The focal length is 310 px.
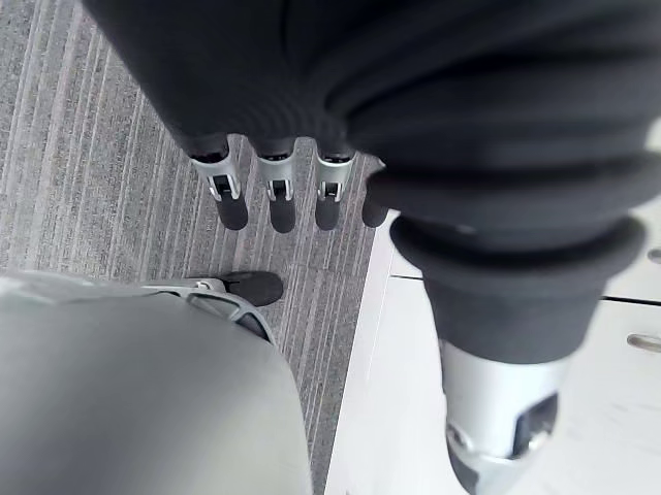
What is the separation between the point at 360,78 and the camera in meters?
0.060

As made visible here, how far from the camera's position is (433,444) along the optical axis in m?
0.364

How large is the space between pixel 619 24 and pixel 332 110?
0.053m

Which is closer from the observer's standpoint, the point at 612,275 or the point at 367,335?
the point at 612,275

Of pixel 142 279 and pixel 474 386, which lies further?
pixel 142 279

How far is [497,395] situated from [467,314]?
0.095 ft

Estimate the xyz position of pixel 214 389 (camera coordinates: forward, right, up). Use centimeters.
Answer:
(13.6, -5.5, -5.8)

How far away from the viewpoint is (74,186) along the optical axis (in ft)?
1.516

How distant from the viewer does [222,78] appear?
7.2 centimetres

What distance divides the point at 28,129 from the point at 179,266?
27.8 cm

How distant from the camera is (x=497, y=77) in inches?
1.93

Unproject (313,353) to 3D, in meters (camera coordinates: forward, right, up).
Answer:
(0.615, -0.052, -0.191)

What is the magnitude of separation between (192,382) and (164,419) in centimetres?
2.0

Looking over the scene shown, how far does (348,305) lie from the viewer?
634 mm

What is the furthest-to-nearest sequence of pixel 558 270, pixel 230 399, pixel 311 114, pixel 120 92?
pixel 120 92
pixel 230 399
pixel 311 114
pixel 558 270

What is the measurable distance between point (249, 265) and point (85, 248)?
241 millimetres

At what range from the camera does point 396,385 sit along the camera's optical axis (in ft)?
1.521

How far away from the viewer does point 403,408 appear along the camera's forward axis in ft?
1.424

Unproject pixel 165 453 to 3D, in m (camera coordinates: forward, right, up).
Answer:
(0.106, -0.059, -0.067)

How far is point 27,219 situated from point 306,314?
449 millimetres

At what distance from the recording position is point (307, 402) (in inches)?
24.40

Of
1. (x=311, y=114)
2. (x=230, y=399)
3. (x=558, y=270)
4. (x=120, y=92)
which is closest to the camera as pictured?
(x=558, y=270)

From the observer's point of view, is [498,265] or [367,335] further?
[367,335]
